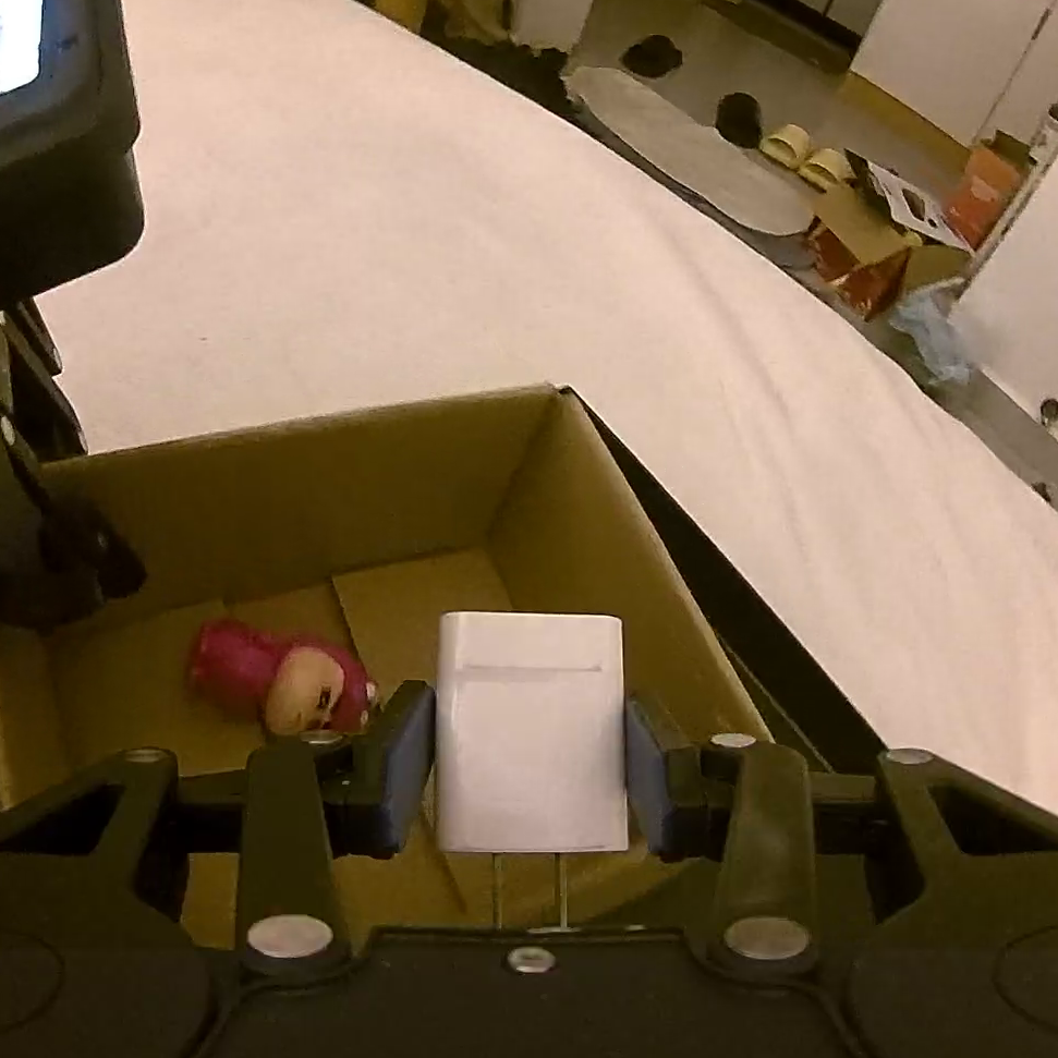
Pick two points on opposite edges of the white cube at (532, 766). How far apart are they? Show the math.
Actual size: about 3.9 cm
Opposite edges: (532, 613), (532, 852)
Apparent size = 852 - 613 = 239 px
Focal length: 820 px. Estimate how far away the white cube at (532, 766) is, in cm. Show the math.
Depth = focal length * actual size / apparent size = 820 * 3.9 / 239 = 13.4 cm
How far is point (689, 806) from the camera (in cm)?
8.8
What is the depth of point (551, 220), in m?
0.505
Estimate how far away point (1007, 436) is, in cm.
116.4
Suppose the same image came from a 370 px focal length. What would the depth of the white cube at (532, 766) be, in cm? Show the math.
Depth = focal length * actual size / apparent size = 370 * 3.9 / 239 = 6.0 cm
